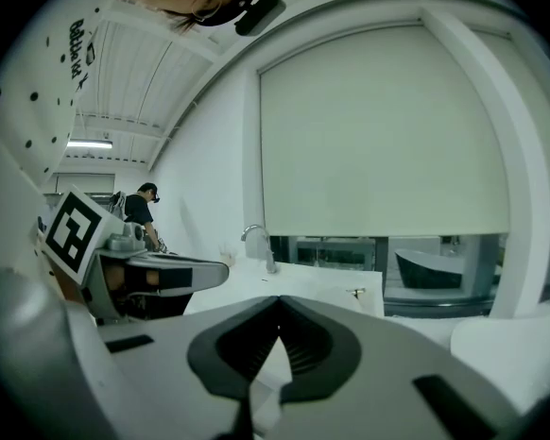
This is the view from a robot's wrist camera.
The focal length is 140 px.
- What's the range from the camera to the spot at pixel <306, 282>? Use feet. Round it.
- The depth is 2 feet.
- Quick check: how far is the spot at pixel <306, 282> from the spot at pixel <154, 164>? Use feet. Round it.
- About 14 feet apart.
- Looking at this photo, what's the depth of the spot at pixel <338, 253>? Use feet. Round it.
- Close to 4 feet.
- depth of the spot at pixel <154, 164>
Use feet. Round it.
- That's 10 feet.
